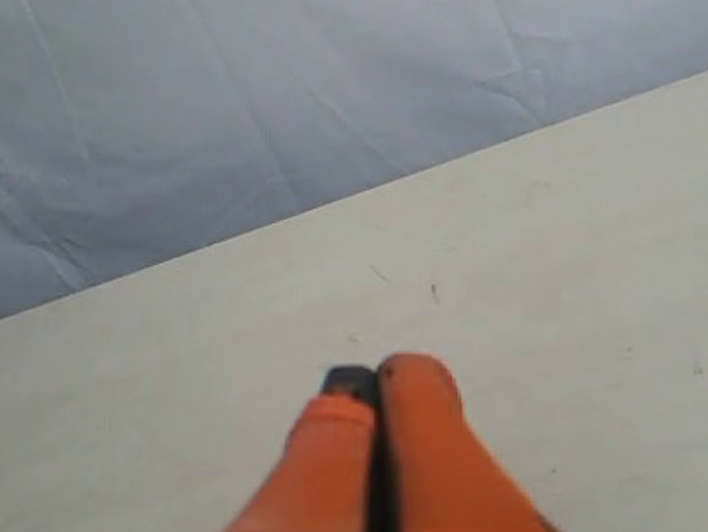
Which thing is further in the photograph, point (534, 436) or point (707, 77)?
point (707, 77)

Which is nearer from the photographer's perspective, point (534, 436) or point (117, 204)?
point (534, 436)

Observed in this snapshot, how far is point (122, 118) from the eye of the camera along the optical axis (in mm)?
752

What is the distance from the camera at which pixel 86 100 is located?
2.443 feet

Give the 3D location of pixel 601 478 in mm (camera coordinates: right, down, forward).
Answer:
(101, 86, 372)

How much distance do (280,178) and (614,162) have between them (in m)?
0.31

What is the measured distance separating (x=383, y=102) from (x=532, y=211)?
20.4 centimetres

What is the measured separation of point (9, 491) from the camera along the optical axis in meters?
0.56

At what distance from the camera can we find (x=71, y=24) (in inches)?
27.70

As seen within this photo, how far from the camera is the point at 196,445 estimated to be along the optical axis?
1.682ft

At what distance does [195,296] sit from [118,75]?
20.2cm

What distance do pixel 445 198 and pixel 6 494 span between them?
13.21 inches

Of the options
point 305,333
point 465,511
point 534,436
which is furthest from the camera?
point 305,333

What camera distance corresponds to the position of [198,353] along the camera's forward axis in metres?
0.59

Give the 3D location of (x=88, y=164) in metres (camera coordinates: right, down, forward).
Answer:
(-0.232, -0.089, 0.783)

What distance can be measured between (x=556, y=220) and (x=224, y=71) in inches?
12.37

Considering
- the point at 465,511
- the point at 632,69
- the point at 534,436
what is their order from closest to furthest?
the point at 465,511
the point at 534,436
the point at 632,69

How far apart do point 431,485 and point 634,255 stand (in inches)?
16.66

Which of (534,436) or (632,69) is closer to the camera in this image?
(534,436)

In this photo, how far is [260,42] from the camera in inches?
27.48

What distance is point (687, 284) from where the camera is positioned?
0.45 metres

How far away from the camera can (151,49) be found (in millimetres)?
711

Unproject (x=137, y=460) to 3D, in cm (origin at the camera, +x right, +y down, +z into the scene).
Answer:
(-12.3, 11.0, 52.6)
